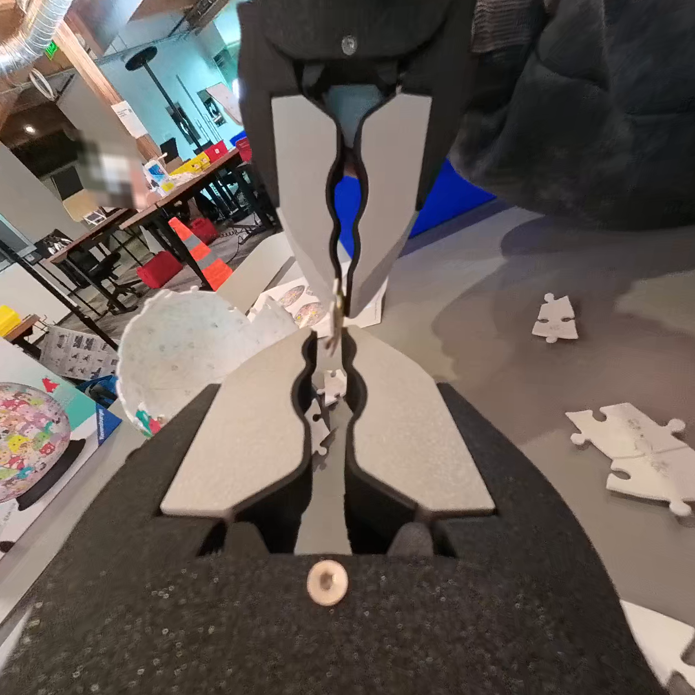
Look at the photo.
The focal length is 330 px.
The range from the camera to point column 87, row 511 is six centimetres.
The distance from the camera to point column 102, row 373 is one hundred ninety-three centimetres.
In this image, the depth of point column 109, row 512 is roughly six centimetres.
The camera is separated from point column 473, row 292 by twenty-eight centimetres.
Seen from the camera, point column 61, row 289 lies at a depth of four hundred seventy-six centimetres.
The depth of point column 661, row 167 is twenty-one centimetres.
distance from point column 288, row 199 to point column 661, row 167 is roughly twenty-two centimetres
